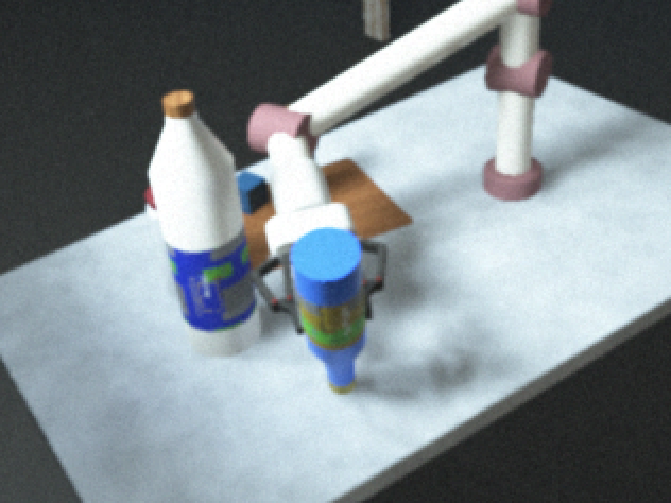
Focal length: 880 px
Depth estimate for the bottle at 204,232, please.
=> Approx. 0.905 metres.
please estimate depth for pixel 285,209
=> Approx. 0.932 metres.
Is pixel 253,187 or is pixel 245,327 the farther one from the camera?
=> Pixel 253,187.
